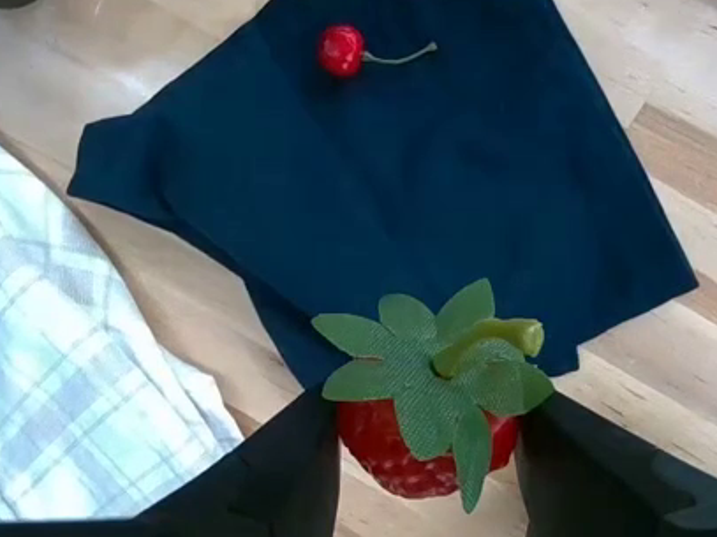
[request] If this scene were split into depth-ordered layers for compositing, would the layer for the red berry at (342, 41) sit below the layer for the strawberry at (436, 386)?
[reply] yes
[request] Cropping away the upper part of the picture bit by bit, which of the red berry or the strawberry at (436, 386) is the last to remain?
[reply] the strawberry
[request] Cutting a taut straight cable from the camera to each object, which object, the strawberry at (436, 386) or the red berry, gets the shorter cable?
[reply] the strawberry
